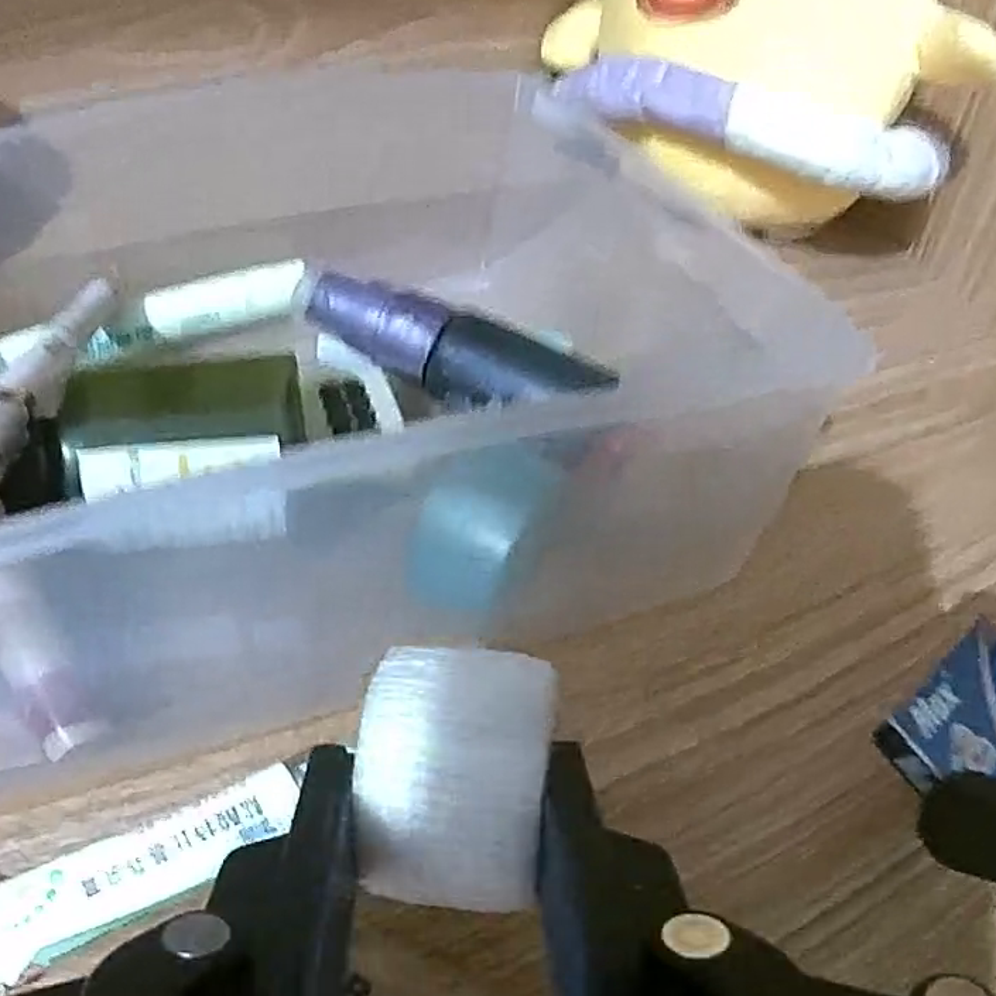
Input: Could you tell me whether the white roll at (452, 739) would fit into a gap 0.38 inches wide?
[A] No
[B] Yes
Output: A
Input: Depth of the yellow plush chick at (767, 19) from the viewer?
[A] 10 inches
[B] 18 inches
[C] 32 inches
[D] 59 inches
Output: A
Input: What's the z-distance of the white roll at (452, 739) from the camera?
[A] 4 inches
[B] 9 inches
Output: A
